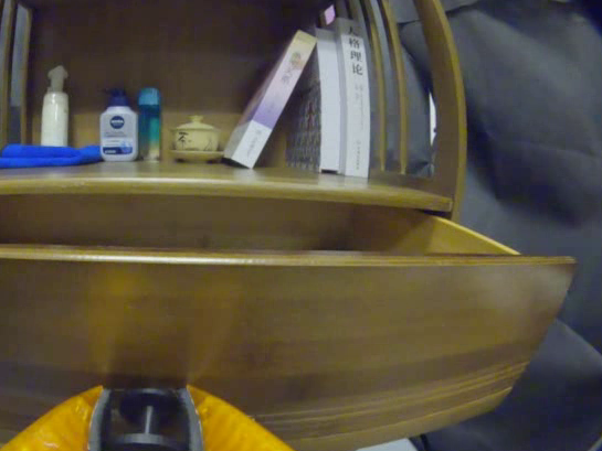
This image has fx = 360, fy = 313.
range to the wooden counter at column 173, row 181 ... 24.8 cm
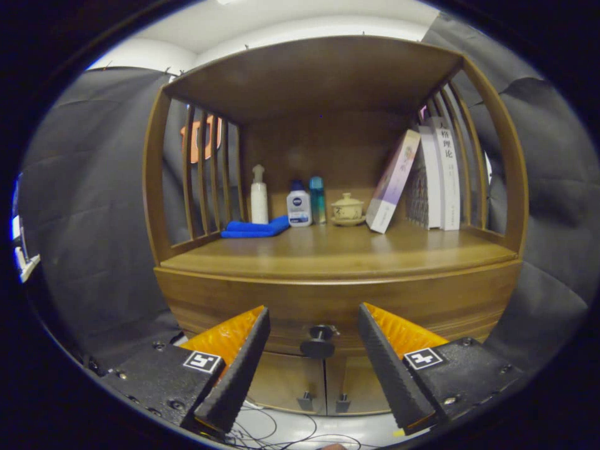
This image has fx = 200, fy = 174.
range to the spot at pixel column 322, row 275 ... 20.9 cm
